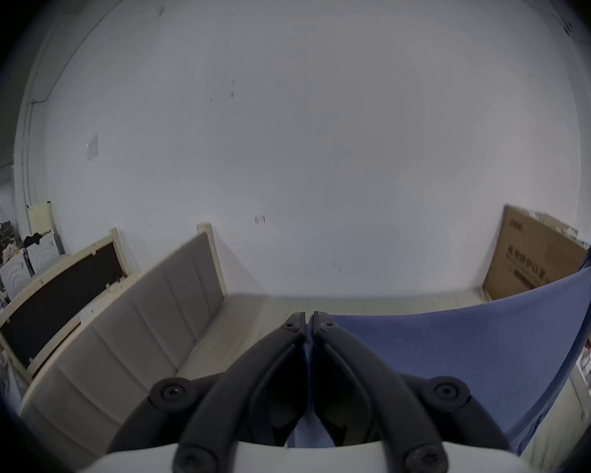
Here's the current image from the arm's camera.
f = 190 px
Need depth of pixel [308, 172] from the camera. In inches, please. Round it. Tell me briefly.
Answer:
The camera sees pixel [308, 172] at a depth of 28 inches.
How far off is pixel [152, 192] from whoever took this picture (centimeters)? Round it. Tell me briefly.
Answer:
Pixel [152, 192] appears at a camera distance of 87 centimeters.
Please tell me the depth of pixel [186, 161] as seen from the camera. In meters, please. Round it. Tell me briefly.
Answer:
Pixel [186, 161] sits 0.77 meters from the camera.
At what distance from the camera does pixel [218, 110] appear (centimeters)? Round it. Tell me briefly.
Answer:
The estimated depth of pixel [218, 110] from the camera is 67 centimeters.
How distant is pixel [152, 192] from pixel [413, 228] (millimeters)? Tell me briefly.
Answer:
Measured point to point, pixel [413, 228] and pixel [152, 192] are 1315 millimeters apart.
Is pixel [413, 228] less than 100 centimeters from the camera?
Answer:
yep
